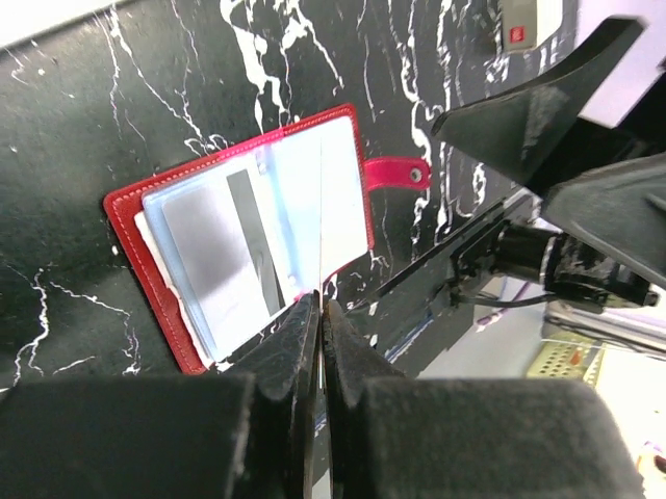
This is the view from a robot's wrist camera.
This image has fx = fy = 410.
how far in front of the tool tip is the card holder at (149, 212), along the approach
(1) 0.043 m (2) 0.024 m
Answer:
1
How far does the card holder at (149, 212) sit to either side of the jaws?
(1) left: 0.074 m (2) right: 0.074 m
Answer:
1
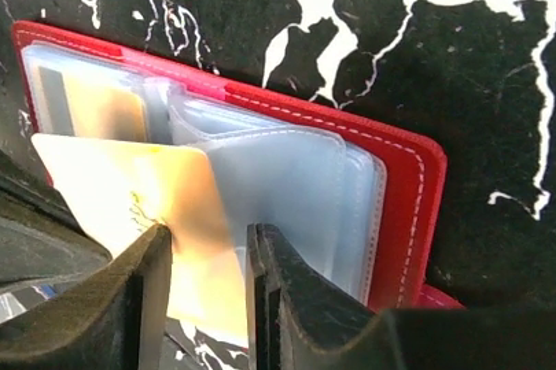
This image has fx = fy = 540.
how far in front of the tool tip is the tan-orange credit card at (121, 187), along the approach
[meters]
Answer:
0.009 m
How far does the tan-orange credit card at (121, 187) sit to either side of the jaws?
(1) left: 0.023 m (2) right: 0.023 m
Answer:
1
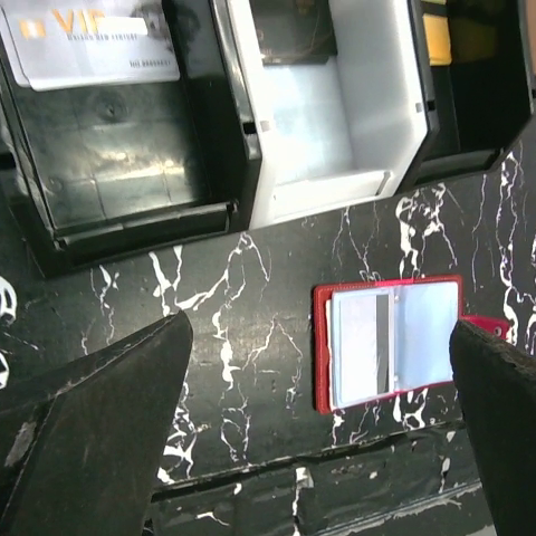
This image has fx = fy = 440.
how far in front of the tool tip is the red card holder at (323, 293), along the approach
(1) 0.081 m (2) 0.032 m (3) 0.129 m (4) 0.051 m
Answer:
3
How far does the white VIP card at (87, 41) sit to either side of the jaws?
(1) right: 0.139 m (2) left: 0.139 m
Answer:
2
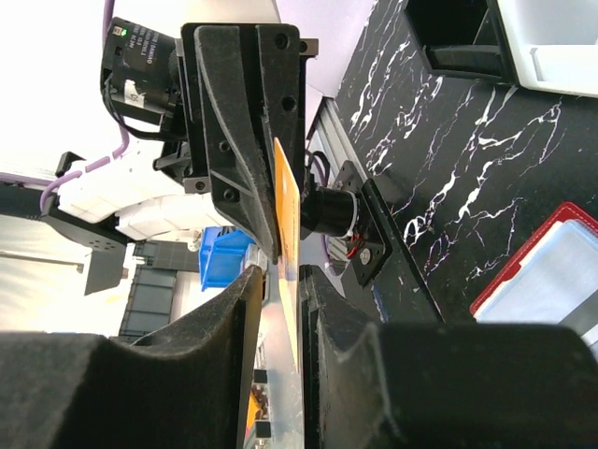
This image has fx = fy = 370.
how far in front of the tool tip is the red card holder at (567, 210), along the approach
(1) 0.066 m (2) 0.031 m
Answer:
1
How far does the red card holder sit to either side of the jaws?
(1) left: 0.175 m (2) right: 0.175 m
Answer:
2
